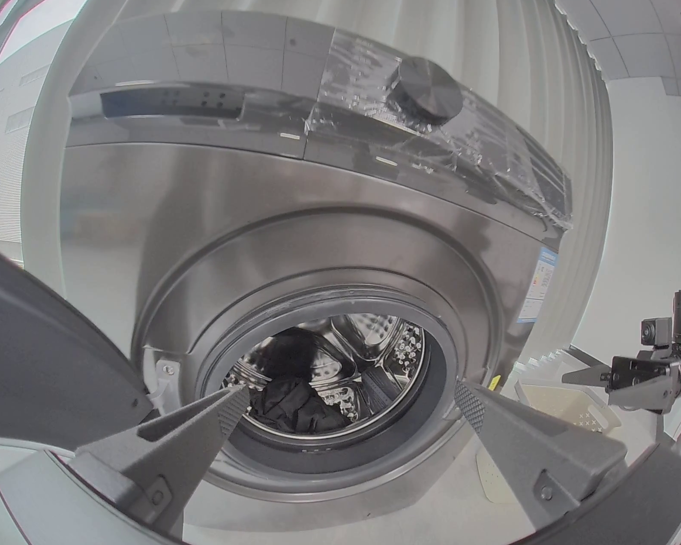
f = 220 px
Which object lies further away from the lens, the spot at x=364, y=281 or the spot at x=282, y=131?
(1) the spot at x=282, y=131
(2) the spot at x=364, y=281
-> 2
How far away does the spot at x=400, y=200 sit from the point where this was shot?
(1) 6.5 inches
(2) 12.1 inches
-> 1
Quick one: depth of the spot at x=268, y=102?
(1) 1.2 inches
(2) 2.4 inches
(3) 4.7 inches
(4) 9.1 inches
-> 3
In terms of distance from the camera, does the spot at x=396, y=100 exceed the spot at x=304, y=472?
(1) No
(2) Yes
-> 1
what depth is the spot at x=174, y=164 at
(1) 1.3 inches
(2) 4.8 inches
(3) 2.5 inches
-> 2
